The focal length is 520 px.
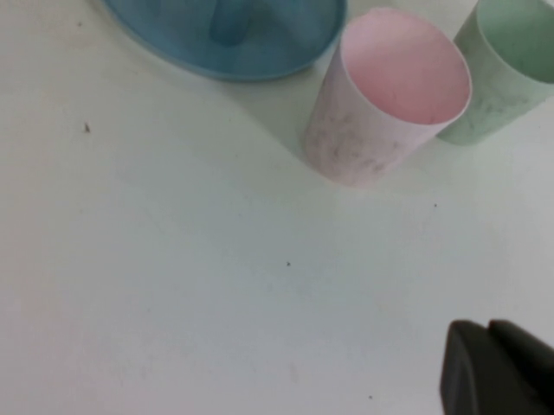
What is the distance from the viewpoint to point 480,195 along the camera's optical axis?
0.374 meters

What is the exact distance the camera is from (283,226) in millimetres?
318

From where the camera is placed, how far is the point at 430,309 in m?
0.324

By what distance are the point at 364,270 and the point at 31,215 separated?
0.191 metres

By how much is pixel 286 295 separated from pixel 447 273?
0.111 m

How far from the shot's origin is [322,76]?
37.5 centimetres

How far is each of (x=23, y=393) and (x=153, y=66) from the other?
0.205 meters

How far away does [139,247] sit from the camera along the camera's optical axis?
0.287 m

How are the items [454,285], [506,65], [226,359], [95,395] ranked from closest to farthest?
[95,395], [226,359], [506,65], [454,285]

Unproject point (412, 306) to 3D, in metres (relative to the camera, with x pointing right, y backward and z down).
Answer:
(0.083, -0.321, 0.053)

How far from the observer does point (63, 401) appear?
0.247 meters

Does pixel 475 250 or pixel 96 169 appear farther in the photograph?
pixel 475 250

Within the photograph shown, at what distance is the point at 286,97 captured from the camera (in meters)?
0.359

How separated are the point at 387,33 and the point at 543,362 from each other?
24.8 centimetres

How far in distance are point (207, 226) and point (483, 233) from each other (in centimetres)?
19.0

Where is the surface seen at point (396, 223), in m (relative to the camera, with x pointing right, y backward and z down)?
(0.079, -0.343, 0.003)

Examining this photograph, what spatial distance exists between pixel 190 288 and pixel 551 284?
244 millimetres

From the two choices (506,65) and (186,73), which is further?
(186,73)

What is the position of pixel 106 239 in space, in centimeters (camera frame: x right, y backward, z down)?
(-9.1, -28.4, 1.1)

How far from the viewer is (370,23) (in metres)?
0.292

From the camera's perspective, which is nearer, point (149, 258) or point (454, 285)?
point (149, 258)

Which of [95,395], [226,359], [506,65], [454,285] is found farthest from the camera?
[454,285]

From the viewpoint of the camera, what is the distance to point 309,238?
1.050 feet
